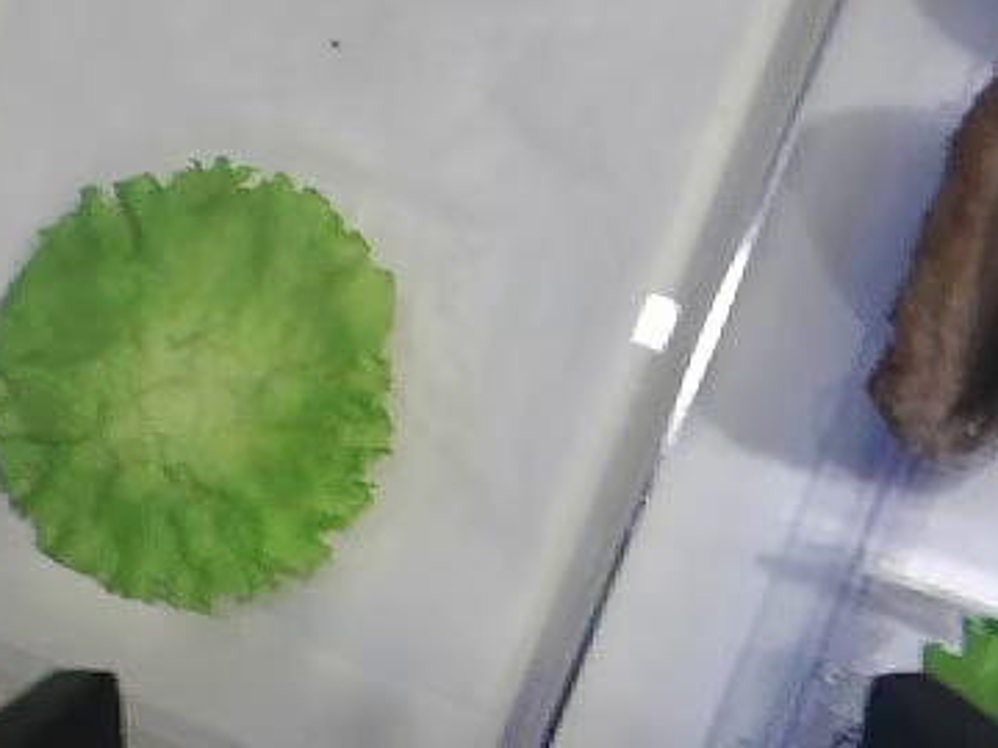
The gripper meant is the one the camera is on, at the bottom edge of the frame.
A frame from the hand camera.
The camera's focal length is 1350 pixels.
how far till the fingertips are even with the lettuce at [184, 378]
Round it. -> approx. 0.23 metres
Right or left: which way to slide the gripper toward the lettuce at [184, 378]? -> left
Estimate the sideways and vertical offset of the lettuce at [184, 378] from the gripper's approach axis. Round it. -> left 0.08 metres, down 0.04 metres
